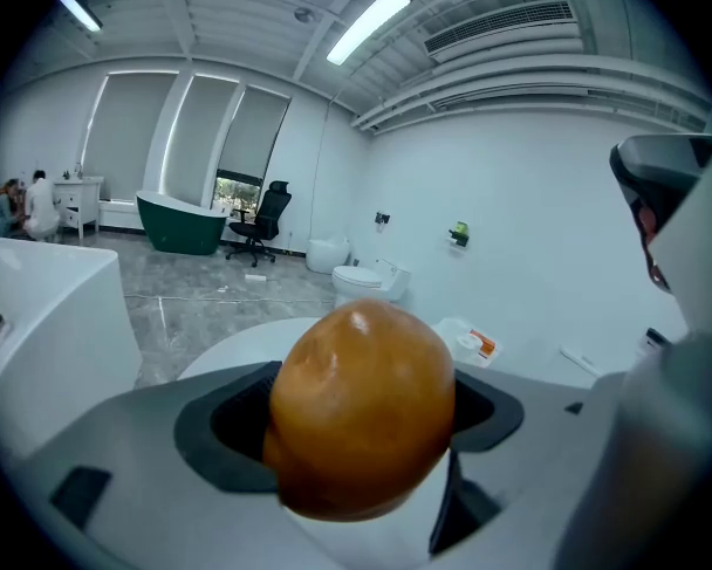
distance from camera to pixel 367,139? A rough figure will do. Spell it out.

Eight feet

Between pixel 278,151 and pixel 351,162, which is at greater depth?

Pixel 351,162

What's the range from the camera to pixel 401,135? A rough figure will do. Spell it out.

Seven feet

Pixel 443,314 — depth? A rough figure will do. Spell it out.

Five feet

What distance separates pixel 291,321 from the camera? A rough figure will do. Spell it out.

One foot

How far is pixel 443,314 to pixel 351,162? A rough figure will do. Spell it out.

Nine feet

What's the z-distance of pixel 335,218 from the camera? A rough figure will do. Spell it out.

Ten feet

